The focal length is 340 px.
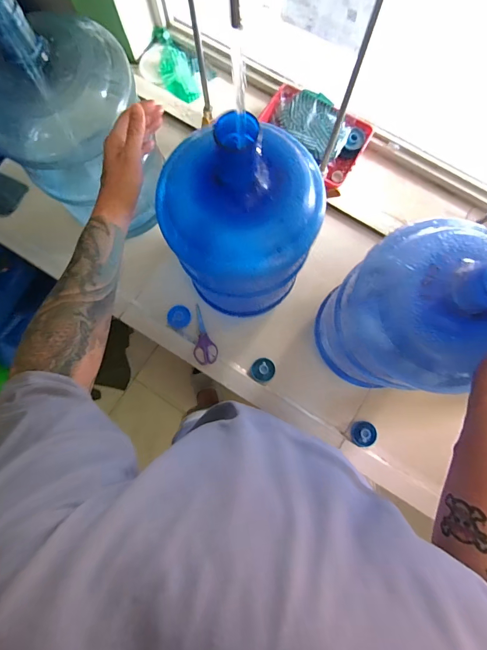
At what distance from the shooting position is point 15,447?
0.827 ft

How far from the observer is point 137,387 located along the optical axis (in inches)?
57.33

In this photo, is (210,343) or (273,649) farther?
(210,343)

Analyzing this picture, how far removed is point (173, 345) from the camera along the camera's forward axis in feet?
2.655

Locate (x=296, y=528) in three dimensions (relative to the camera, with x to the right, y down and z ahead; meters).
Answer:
(0.038, 0.145, 0.244)

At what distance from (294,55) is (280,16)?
83 mm

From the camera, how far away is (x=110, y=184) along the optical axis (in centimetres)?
42.2

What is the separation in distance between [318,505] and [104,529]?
0.586 feet

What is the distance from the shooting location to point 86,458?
0.269 m

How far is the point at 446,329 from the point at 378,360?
0.403 ft

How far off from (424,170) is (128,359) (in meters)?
1.227

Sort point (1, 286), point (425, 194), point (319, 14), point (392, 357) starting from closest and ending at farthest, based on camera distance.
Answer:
1. point (392, 357)
2. point (319, 14)
3. point (425, 194)
4. point (1, 286)

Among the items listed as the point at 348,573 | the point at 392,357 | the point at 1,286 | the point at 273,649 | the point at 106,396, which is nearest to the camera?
the point at 273,649

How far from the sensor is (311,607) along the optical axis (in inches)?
7.23

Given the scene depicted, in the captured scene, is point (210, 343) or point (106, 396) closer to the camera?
point (210, 343)

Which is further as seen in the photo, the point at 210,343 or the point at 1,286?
the point at 1,286

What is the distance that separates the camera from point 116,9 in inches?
31.77

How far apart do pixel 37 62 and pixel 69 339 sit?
0.445m

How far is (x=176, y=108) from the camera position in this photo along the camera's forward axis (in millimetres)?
923

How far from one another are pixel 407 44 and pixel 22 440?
3.295ft

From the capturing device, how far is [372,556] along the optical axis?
0.817 feet

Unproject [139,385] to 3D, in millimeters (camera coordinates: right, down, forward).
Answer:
(-443, 258, 1459)

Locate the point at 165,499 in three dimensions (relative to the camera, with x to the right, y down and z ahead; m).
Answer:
(-0.052, 0.117, 0.231)
